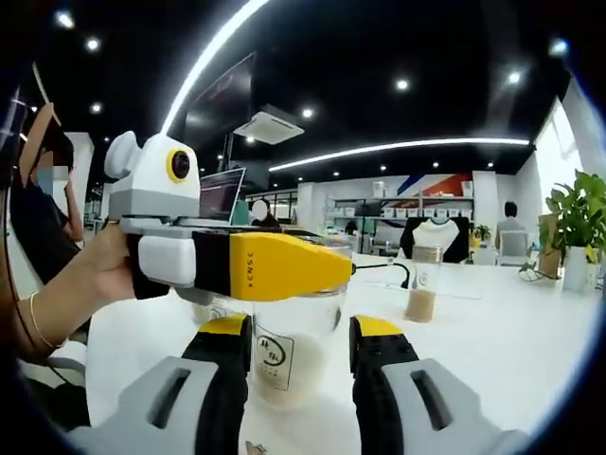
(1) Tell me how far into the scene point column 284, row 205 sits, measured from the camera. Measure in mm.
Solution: Approximately 5892 mm.
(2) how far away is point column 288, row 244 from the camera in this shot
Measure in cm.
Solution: 7.2 cm from the camera.
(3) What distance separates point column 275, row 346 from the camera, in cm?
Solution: It's about 9.1 cm away.
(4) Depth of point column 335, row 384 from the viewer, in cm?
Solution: 13.9 cm.
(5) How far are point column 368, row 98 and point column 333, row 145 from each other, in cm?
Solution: Around 184.5 cm, point to point.
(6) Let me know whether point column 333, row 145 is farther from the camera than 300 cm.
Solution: Yep.
